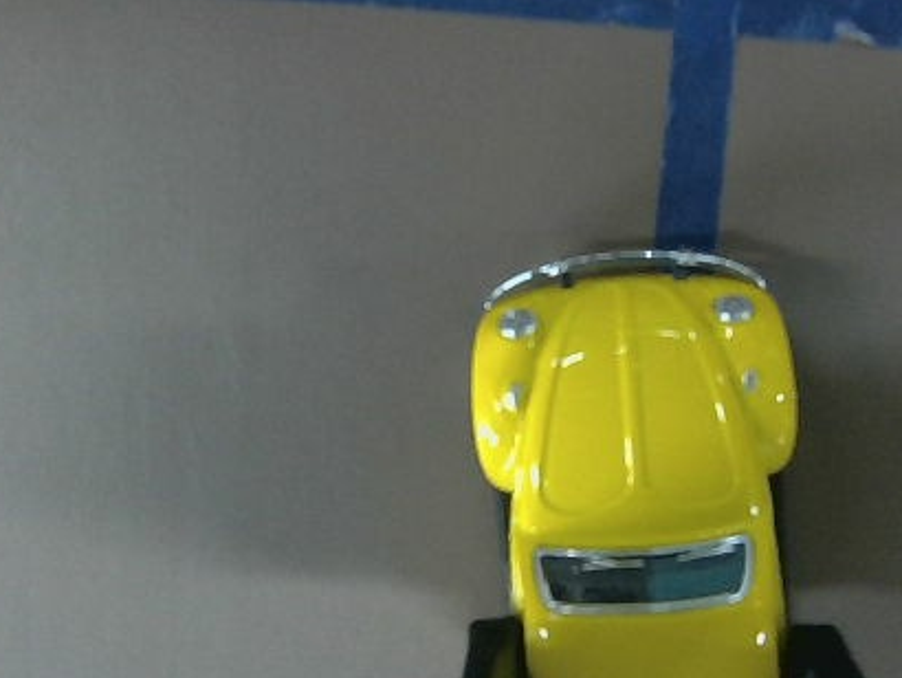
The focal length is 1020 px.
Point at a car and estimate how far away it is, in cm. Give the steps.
Pixel: (634, 386)
Opposite edges: (509, 549), (777, 545)
Size in pixels = √((777 - 509)² + (549 - 545)²) = 268 px
Actual size ≈ 3.8 cm
Distance = focal length · actual size / size in pixels = 1020 · 3.8 / 268 = 14.5 cm
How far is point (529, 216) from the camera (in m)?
0.162
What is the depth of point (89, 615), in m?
0.174
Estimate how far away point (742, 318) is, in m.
0.148
